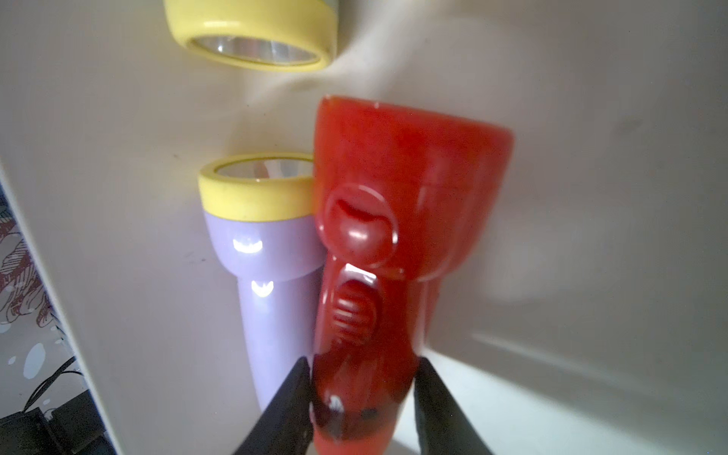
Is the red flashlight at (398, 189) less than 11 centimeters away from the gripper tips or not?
yes
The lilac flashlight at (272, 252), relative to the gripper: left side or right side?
Left, no doubt.
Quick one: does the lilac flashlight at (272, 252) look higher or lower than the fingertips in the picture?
The lilac flashlight at (272, 252) is higher in the picture.
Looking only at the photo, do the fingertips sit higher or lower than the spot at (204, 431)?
The fingertips are higher in the photo.
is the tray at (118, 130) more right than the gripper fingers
no
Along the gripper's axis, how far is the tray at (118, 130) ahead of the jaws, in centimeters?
Still 1.1 centimeters.
